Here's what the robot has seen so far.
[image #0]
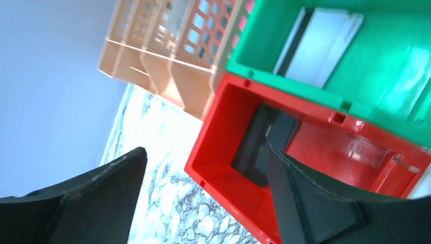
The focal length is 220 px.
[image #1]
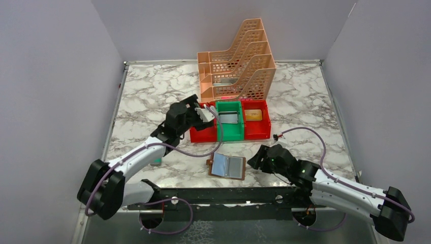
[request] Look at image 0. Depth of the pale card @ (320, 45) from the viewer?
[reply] 24.0 cm from the camera.
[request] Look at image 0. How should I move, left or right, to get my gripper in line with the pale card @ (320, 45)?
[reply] Going by the photo, right.
